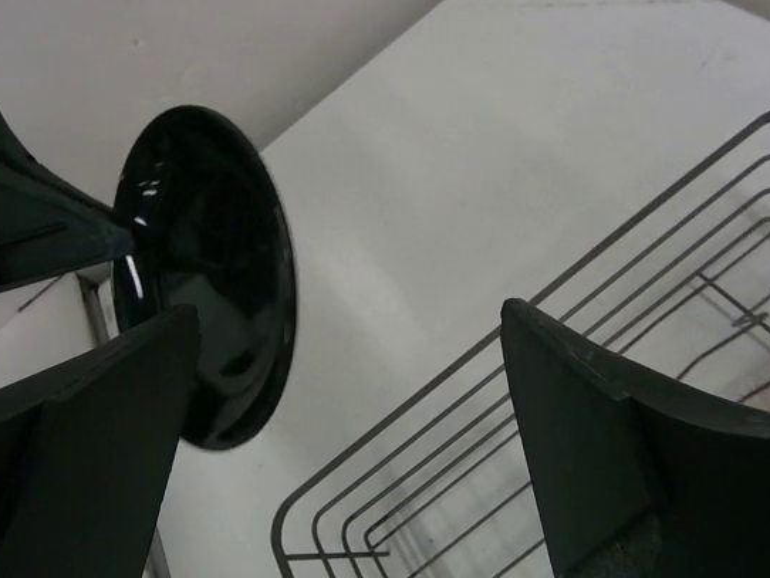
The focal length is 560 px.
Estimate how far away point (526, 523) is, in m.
0.377
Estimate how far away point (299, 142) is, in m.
0.658
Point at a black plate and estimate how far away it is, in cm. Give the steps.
Pixel: (198, 195)
Edge pixels: (204, 108), (204, 448)
Size in the image = 448 - 108 = 340 px
True size ≈ 14.5 cm
Depth = focal length · true size / size in the image = 560 · 14.5 / 340 = 23.9 cm
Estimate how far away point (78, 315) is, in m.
0.680
